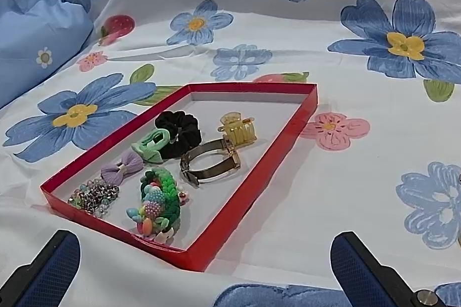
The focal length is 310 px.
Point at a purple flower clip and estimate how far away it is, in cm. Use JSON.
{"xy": [131, 163], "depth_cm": 34.0}
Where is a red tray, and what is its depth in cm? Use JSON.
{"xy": [195, 258], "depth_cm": 19.0}
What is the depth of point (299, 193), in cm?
25.2
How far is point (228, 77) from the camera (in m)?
0.530
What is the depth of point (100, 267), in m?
0.184
